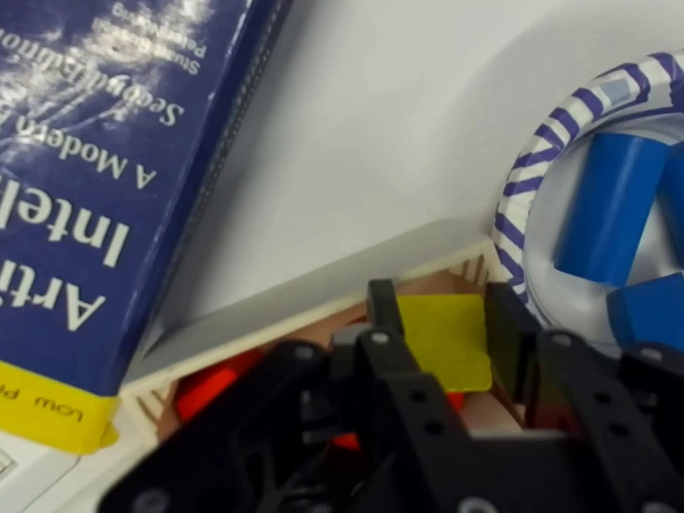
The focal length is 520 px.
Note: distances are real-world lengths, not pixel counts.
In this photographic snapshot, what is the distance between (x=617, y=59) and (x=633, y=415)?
0.663ft

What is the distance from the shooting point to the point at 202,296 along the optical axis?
24.1 centimetres

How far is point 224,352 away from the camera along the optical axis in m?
0.193

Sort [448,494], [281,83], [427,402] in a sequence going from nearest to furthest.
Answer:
[448,494], [427,402], [281,83]

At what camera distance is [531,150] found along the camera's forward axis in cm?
20.5

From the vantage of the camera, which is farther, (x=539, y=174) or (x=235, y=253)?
(x=235, y=253)

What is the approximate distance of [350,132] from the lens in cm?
23.4

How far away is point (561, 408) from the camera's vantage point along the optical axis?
10.0 cm

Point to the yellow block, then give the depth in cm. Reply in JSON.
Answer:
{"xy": [446, 350], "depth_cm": 16.8}

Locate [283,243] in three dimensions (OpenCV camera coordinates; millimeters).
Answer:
(-27, -6, 240)

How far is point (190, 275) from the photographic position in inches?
9.41

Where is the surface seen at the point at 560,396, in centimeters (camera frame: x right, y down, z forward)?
(4.2, 2.7, 10.0)

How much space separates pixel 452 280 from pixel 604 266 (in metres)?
0.073

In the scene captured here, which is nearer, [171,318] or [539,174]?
[539,174]

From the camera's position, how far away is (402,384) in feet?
0.330

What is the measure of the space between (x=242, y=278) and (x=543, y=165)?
0.452 ft

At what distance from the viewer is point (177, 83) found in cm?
17.7

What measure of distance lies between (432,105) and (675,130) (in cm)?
10.4
